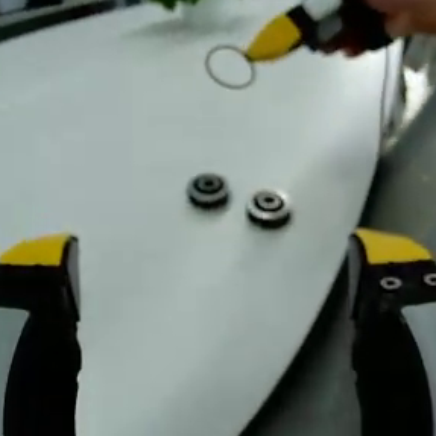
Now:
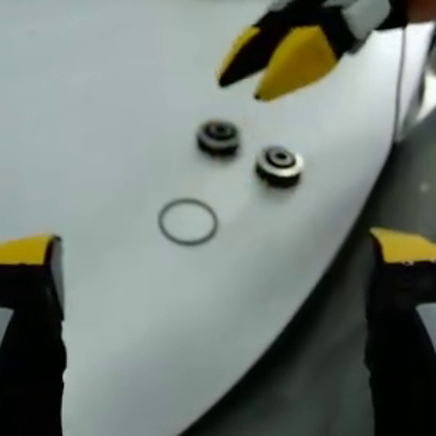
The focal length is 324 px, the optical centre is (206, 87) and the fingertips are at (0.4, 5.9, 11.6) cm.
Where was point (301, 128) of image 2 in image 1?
[285, 165]
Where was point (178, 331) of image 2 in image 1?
[197, 368]
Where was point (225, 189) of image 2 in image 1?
[220, 238]
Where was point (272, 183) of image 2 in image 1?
[264, 226]
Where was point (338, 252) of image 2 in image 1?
[336, 277]
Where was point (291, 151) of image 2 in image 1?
[277, 194]
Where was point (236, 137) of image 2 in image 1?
[224, 188]
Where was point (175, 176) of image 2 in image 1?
[172, 229]
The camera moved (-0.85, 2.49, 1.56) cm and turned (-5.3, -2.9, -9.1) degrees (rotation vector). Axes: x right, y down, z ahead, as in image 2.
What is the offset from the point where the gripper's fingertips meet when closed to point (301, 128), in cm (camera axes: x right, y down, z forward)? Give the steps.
Same point in image 1: (285, 165)
Lens distortion: too large to triangulate
Depth by eye ≈ 35.2 cm
Right of the camera ≈ 10.8 cm
Down from the camera ≈ 4.7 cm
From the fingertips = (right, down, depth) - fingertips = (10.8, 4.7, 35.2) - (0.4, 5.9, 11.6) = (10.4, -1.2, 23.6) cm
Would the fingertips close on that exact spot? no
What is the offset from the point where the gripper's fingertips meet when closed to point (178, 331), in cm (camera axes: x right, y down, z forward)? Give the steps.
Same point in image 1: (197, 368)
Lens distortion: too large to triangulate
Depth by eye ≈ 15.2 cm
Right of the camera ≈ -1.6 cm
Down from the camera ≈ 14.6 cm
From the fingertips = (right, down, depth) - fingertips = (-1.6, 14.6, 15.2) - (0.4, 5.9, 11.6) = (-2.0, 8.7, 3.6) cm
Would the fingertips close on that exact spot? no
